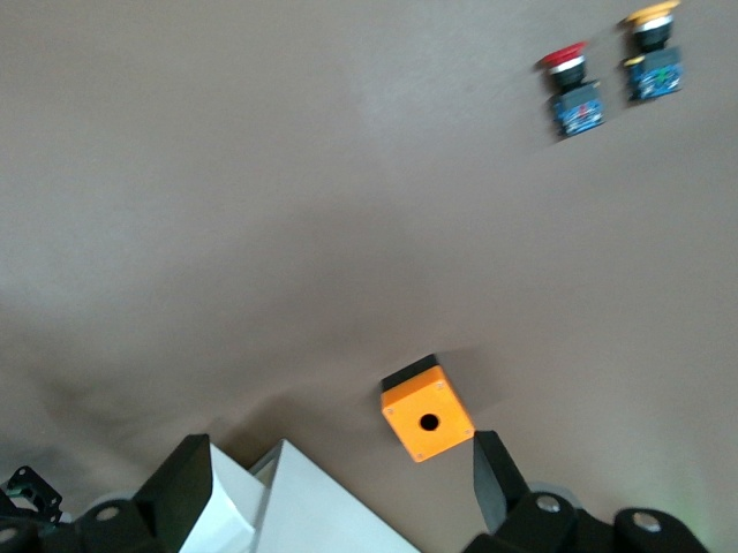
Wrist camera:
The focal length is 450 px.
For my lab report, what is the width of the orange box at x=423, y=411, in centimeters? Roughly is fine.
The orange box at x=423, y=411 is roughly 8 centimeters across.
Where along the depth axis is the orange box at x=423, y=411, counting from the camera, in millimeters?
The orange box at x=423, y=411 has a depth from the camera of 462 millimeters.
